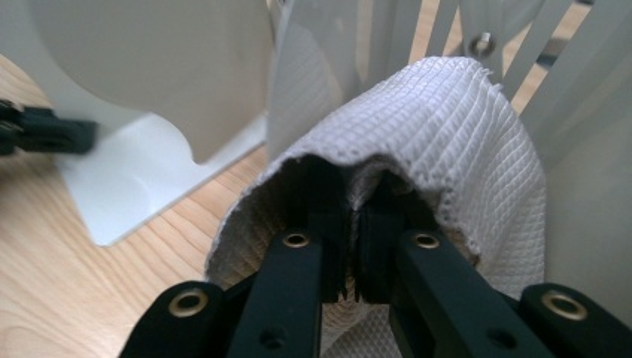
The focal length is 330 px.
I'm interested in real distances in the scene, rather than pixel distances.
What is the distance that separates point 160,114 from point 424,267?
13.8 centimetres

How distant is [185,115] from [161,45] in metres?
0.04

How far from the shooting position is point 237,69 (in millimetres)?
176

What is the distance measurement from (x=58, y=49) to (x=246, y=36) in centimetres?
8.5

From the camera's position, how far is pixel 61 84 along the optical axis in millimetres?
199

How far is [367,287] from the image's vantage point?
8.0cm

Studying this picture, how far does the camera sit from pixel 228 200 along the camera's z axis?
0.21 metres

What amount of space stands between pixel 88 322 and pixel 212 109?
13.1 centimetres

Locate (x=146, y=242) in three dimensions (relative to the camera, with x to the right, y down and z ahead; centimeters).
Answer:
(-10.1, 3.8, 19.3)

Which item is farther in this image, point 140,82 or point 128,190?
point 128,190

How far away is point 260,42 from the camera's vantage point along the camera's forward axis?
7.02 inches

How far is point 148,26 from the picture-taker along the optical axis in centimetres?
12.5

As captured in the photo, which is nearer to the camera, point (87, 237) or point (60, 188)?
point (87, 237)

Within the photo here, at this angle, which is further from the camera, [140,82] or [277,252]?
[140,82]

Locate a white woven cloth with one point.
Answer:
[438,134]

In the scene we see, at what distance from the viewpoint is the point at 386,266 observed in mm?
79

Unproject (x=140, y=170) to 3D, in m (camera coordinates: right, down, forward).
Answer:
(-0.120, -0.006, 0.222)

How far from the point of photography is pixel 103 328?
16.8cm
